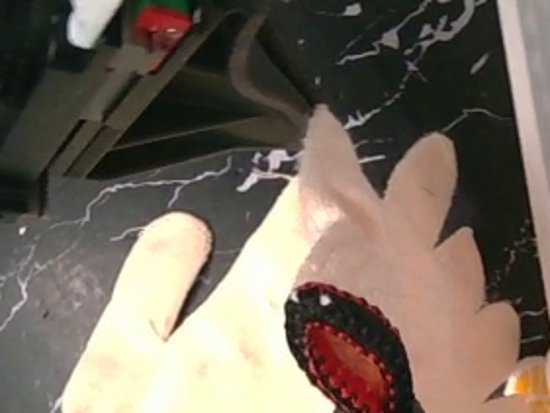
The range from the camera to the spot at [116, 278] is 35.4 cm.
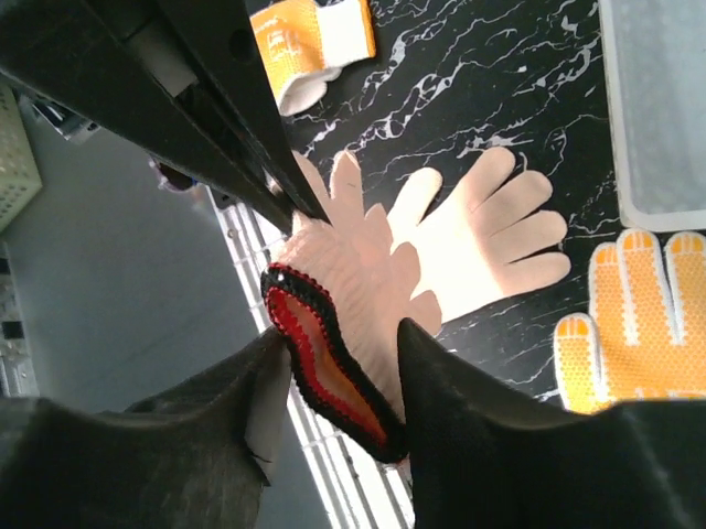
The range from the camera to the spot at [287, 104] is 46.0 cm.
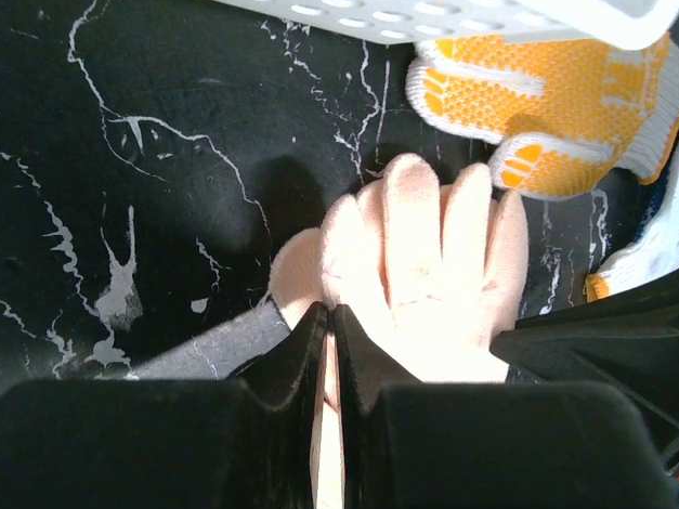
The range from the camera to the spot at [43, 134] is 10.5 cm.
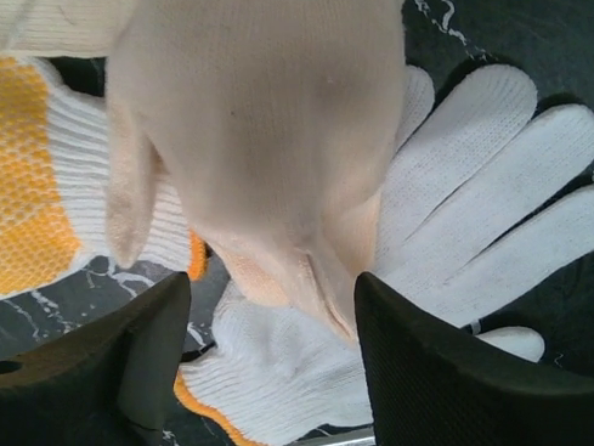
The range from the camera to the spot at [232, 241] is 14.8 cm.
